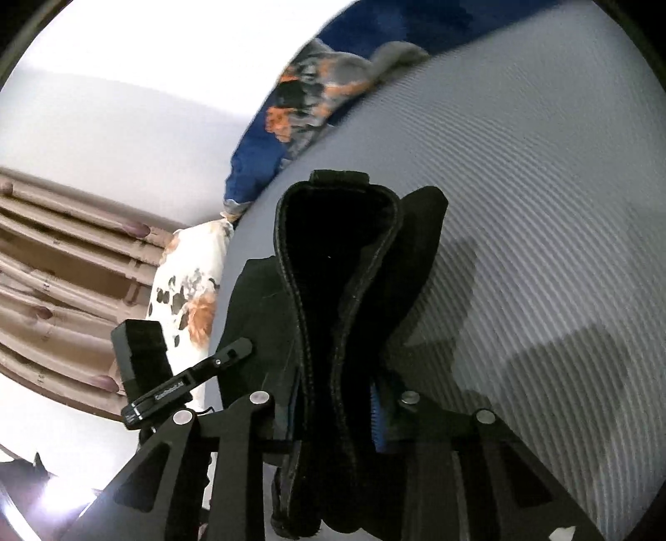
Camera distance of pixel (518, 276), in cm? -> 12cm
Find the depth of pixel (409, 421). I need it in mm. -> 70mm
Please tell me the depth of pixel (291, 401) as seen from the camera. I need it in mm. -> 80mm
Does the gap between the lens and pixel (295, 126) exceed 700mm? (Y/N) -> N
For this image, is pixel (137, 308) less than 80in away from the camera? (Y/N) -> Y
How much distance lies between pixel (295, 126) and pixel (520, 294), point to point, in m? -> 0.41m
